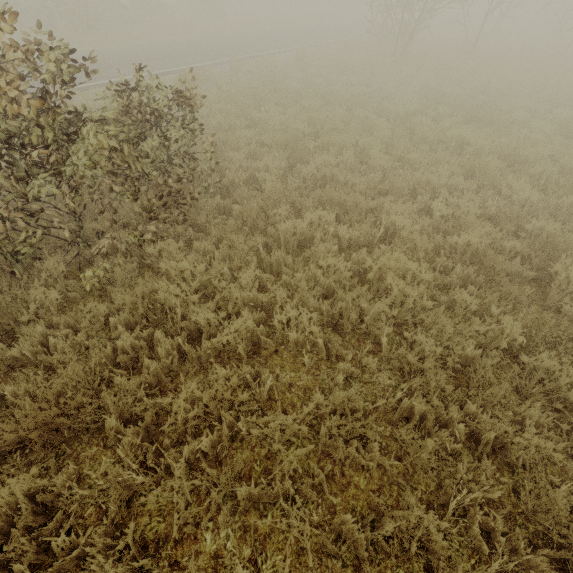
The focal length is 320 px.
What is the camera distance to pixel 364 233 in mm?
5504

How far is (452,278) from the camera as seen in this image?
4739 mm

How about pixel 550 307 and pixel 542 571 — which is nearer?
pixel 542 571

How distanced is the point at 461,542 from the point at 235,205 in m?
5.43

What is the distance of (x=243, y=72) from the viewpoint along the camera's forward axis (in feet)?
45.0

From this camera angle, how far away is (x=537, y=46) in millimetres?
22433

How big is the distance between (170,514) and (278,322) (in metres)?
2.29

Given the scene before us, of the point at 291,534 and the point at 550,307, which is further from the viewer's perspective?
the point at 550,307

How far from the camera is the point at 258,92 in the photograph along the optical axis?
34.7ft

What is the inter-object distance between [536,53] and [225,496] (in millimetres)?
27188

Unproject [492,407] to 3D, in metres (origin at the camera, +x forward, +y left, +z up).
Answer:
(3.36, -2.11, -1.24)

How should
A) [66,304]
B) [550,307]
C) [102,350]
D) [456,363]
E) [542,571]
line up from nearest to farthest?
1. [542,571]
2. [102,350]
3. [456,363]
4. [66,304]
5. [550,307]

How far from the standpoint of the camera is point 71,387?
332 cm

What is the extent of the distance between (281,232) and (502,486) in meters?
4.15

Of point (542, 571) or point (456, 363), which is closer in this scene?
point (542, 571)

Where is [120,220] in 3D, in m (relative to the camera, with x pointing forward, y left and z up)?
(5.52, 2.90, 1.16)

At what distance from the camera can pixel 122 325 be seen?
4068 mm

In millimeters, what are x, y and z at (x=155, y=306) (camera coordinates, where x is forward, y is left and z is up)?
(4107, 1693, -252)

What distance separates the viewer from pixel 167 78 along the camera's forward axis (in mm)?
13158

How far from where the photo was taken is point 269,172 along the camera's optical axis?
660cm

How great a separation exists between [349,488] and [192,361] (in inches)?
82.2

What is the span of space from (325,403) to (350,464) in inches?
23.8

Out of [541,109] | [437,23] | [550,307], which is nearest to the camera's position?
[550,307]
